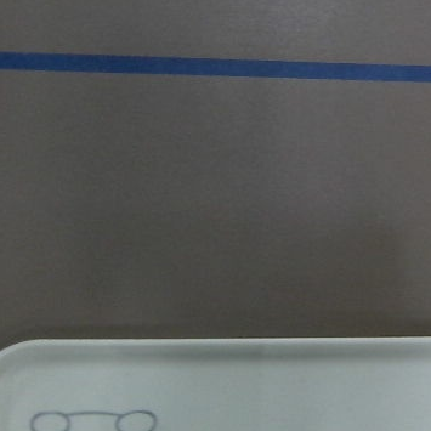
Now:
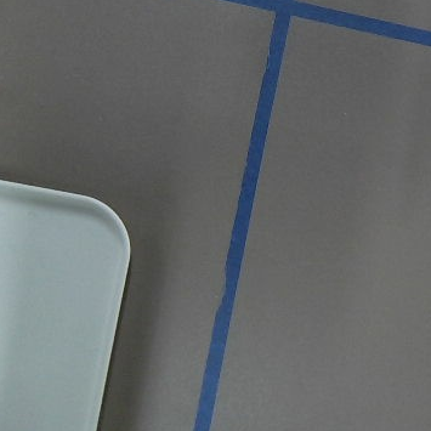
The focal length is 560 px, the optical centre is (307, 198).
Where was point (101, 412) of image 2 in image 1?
out of view
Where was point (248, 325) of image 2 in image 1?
out of view
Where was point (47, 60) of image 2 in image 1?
[423, 186]
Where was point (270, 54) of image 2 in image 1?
out of view
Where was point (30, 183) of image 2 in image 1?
out of view
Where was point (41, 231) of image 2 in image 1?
out of view
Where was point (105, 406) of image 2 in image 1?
out of view
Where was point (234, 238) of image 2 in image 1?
out of view
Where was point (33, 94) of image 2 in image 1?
[417, 227]
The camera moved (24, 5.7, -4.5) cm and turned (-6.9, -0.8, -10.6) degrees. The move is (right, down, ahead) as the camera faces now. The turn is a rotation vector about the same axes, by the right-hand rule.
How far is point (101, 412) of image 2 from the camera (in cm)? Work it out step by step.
Same point in image 1: out of view, so can't triangulate
Estimated depth ~ 35.6 cm
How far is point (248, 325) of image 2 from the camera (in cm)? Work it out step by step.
Same point in image 1: out of view, so can't triangulate
Estimated depth ~ 36.7 cm
